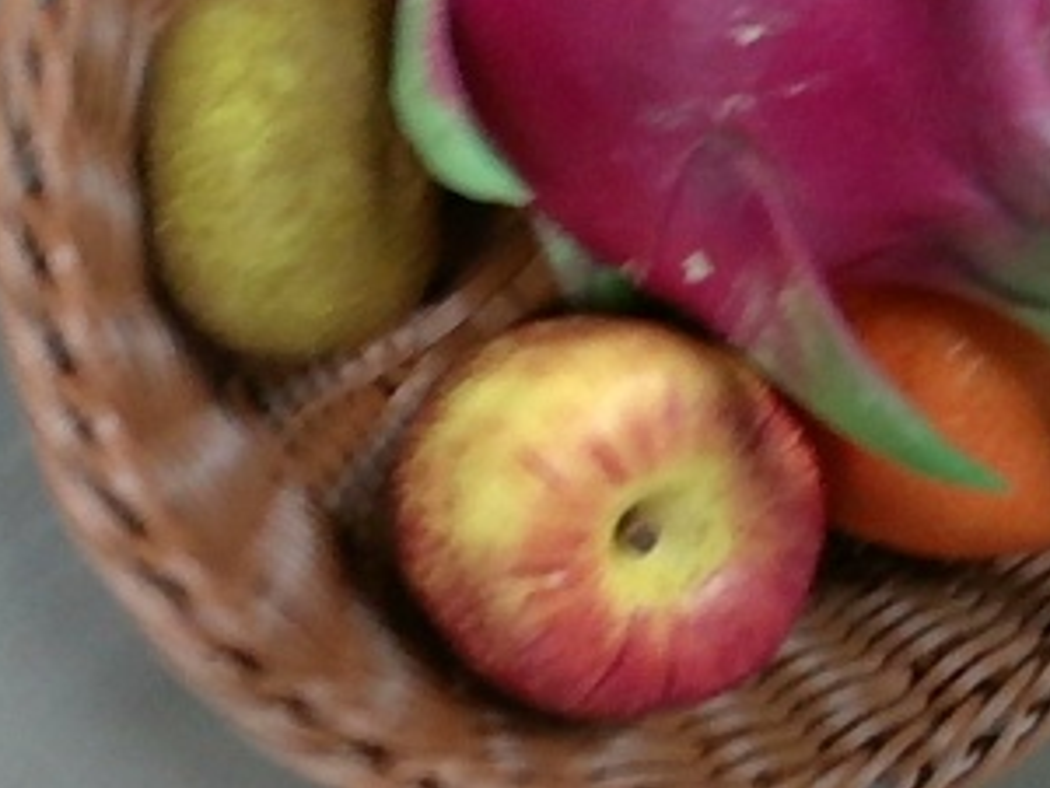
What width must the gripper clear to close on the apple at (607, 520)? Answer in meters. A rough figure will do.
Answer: That'd be about 0.07 m.
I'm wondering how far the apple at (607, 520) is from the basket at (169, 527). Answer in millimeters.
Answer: Close to 71 mm.
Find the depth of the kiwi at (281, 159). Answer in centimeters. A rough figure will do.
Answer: Roughly 22 cm.
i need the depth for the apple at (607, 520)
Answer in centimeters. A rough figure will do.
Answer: The apple at (607, 520) sits about 22 cm away.
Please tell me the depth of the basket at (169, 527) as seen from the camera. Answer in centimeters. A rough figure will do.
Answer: That's 22 cm.
